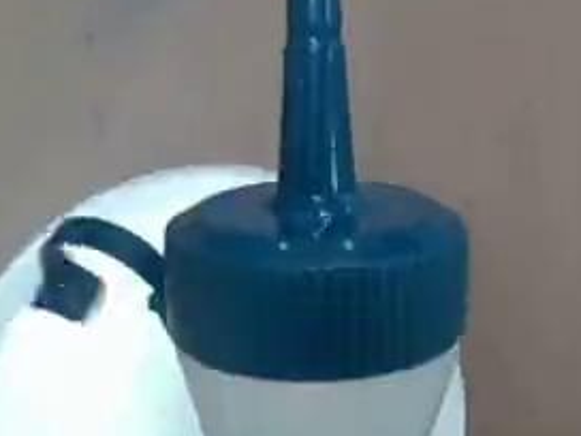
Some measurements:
Q: how far away is the stiffer blue ribbed cap at column 315, row 291 from the camera in this shot
A: 4.1in
Q: how far away is the surface at column 16, row 345 from the camera in this shot
A: 12.2in
Q: how far away is the surface at column 150, row 1 from the camera in this shot
A: 14.2in
Q: how far away is the surface at column 562, row 180 from the camera in this shot
A: 14.2in
Q: how far away is the surface at column 304, row 315 from the camera in this shot
A: 4.1in
